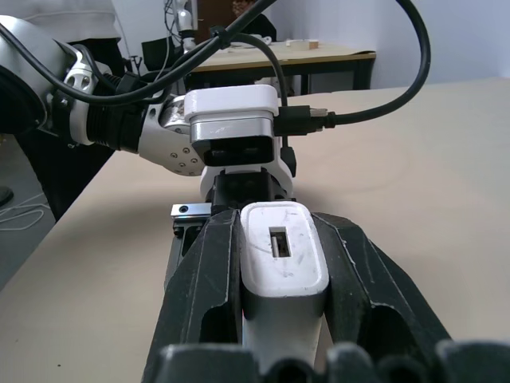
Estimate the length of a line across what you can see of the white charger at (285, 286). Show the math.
True span: about 2.0 cm
Opposite edges: (245, 287), (327, 285)
Span in the image = sqrt((327 - 245)^2 + (287 - 285)^2) = 82 px
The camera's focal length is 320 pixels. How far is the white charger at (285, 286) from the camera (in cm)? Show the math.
Distance = focal length * true span / span in the image = 320 * 2.0 / 82 = 7.8 cm
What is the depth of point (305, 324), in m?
0.081
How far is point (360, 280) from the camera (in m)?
0.063
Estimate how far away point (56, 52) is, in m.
0.242
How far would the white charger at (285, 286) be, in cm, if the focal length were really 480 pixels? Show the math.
Distance = focal length * true span / span in the image = 480 * 2.0 / 82 = 11.7 cm
